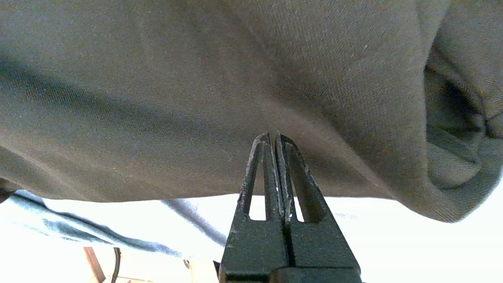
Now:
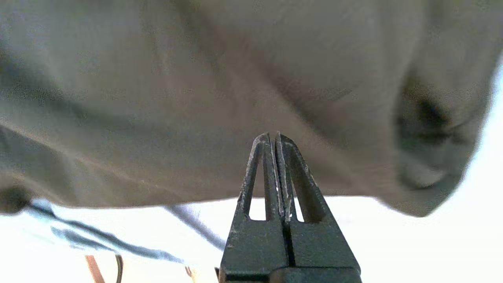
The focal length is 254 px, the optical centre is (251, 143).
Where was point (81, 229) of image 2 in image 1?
[75, 221]
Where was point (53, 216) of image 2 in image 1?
[45, 208]
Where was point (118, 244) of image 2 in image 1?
[113, 236]
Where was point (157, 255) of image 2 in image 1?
[154, 248]
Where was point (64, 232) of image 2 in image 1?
[57, 224]
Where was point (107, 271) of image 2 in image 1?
[105, 262]
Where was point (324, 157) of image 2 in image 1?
[335, 150]
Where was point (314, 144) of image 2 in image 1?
[324, 136]
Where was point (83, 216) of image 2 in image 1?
[76, 208]
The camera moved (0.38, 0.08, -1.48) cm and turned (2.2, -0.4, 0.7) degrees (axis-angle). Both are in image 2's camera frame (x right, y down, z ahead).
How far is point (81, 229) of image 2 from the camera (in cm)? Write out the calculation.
Match in image 1: (75, 221)
Lens distortion: small
With the camera's turn undone = (75, 221) rotated by (-2.2, 0.4, -0.7) degrees = (76, 234)
Disparity in x = 76 − 81 = -5 px, too small to triangulate
Estimated depth ≈ 33.6 cm
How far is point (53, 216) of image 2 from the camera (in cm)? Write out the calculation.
Match in image 1: (45, 208)
Lens distortion: small
With the camera's turn undone = (45, 208) rotated by (-2.2, 0.4, -0.7) degrees = (47, 221)
Disparity in x = 47 − 53 = -6 px, too small to triangulate
Estimated depth ≈ 33.7 cm
